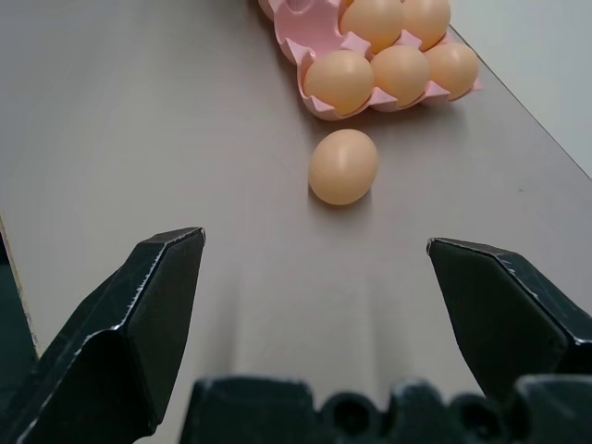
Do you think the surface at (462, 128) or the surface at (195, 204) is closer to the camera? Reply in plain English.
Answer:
The surface at (195, 204), by the look of it.
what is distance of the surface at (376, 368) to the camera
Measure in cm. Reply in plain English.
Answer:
Roughly 18.0 centimeters.
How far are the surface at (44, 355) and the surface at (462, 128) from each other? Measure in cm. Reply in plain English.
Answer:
Straight line: 29.9 centimeters.
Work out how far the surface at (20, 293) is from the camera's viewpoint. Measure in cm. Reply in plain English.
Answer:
Somewhere near 16.4 centimeters.
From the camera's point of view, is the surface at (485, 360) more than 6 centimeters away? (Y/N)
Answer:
Y
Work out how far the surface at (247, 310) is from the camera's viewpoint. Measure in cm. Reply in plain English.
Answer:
About 18.2 centimeters.
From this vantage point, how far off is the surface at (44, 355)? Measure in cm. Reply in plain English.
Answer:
Approximately 5.2 centimeters.
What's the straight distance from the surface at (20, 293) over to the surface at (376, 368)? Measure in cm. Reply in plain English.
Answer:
Looks like 17.1 centimeters.
